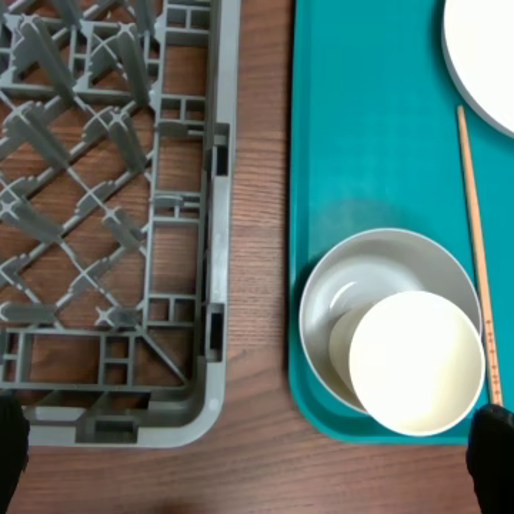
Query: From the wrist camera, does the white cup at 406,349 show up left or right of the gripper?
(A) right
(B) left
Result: (A) right
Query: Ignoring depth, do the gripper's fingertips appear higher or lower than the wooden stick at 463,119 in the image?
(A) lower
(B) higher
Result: (A) lower
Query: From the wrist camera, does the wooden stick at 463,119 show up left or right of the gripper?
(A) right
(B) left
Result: (A) right
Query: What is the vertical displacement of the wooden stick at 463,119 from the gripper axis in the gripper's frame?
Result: Up by 0.011 metres
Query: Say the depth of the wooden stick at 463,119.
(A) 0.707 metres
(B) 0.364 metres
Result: (B) 0.364 metres
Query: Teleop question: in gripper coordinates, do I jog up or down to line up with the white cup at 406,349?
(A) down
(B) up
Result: (A) down
